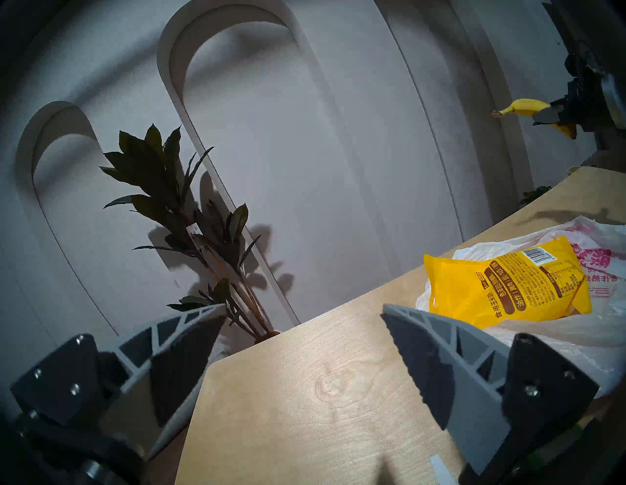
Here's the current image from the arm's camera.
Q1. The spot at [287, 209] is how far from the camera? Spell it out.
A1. One hundred fifty-five centimetres

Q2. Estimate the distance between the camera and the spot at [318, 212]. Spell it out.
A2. One hundred fifty-eight centimetres

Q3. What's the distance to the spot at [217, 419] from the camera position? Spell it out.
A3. Thirty-seven centimetres

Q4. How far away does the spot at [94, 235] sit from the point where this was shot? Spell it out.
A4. One hundred thirty-seven centimetres

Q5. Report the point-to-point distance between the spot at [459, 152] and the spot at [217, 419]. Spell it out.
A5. Two hundred three centimetres

